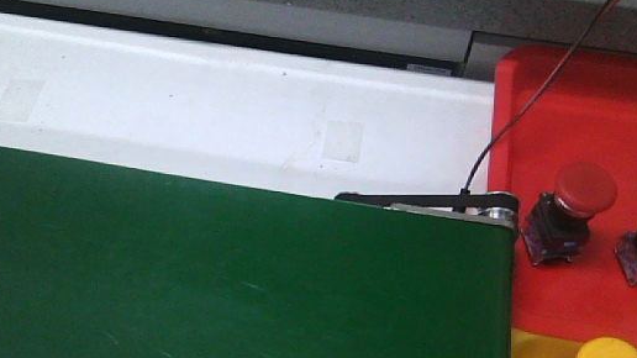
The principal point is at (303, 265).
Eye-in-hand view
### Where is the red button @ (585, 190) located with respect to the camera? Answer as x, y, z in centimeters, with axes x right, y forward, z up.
(17.4, 37.8, 4.6)

